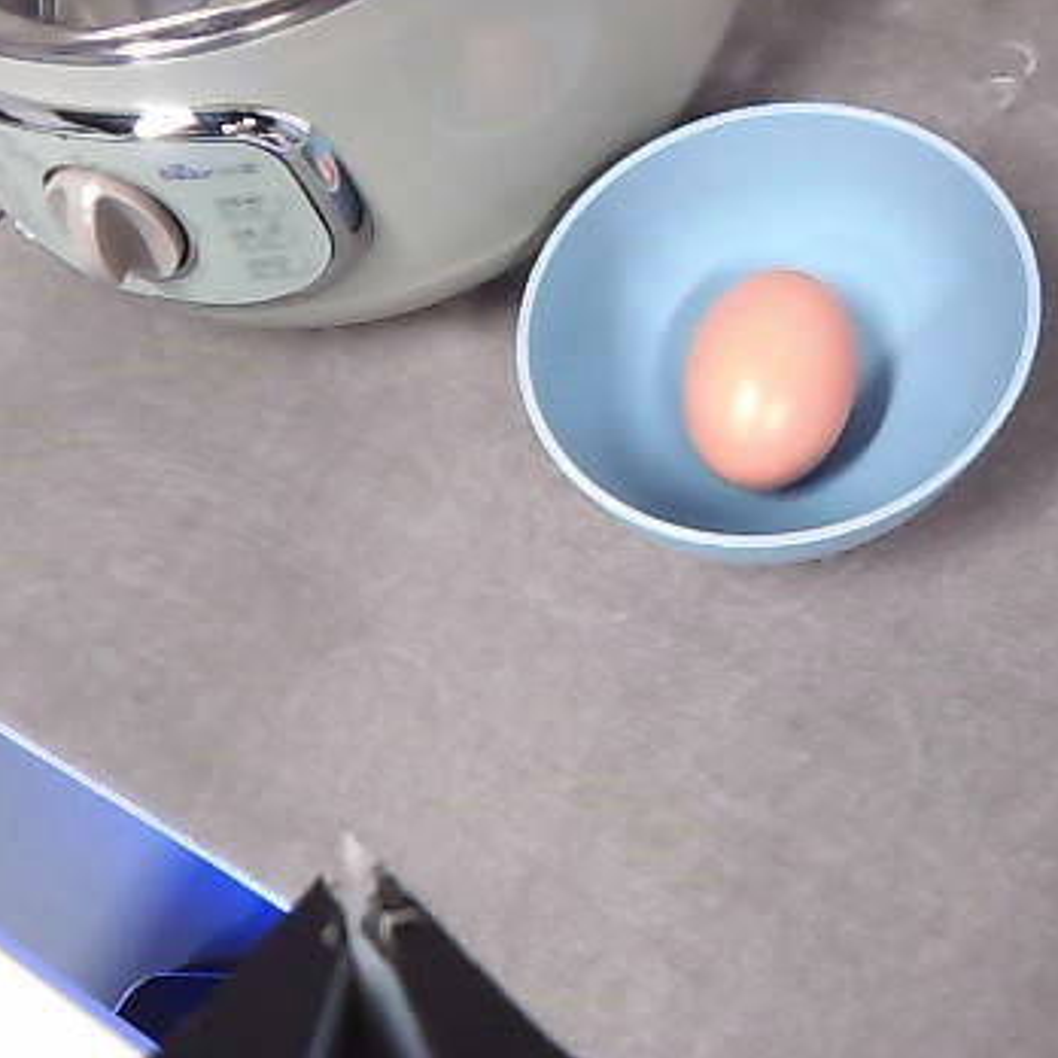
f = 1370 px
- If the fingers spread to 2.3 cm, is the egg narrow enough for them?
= Nope.
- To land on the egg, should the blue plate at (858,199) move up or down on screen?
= down
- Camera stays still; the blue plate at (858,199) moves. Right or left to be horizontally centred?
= left
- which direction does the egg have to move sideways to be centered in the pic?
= left
